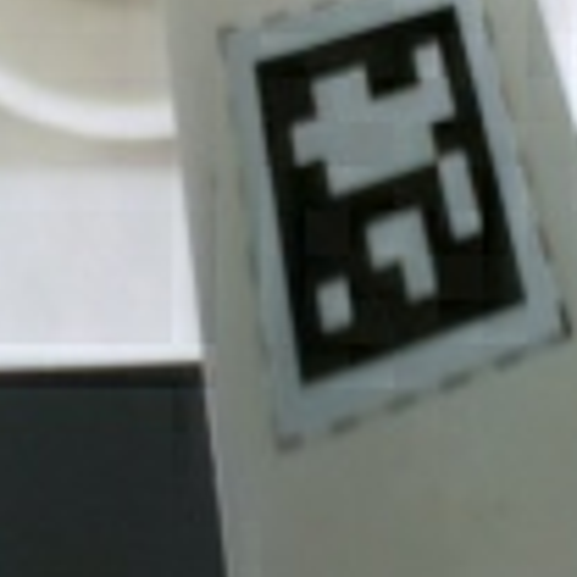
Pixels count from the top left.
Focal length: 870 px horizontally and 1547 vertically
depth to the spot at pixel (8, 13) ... 15 cm
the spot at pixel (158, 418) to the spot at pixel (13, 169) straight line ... 6 cm
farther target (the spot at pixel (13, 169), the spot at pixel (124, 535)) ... the spot at pixel (124, 535)
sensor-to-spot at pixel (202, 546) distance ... 21 cm
